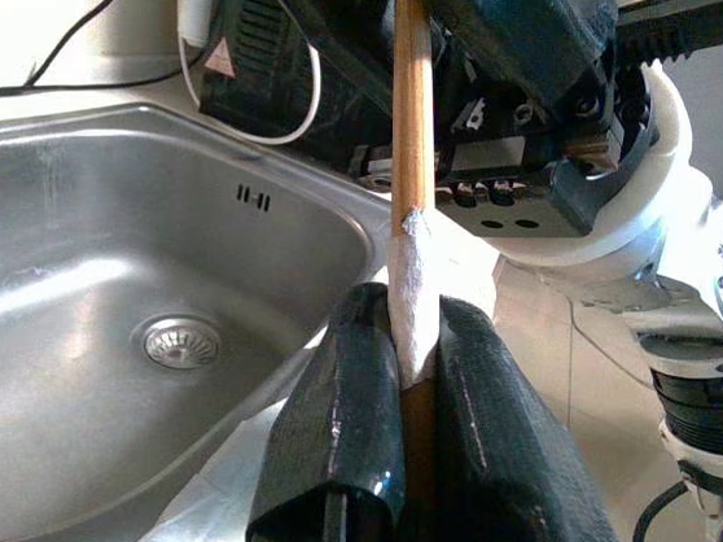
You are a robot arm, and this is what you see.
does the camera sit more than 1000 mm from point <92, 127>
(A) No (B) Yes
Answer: A
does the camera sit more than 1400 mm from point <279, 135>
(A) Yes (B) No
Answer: B
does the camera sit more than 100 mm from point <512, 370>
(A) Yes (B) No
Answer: B
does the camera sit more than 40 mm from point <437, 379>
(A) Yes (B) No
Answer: A
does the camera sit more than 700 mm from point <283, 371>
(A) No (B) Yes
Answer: A
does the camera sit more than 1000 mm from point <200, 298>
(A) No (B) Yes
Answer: A
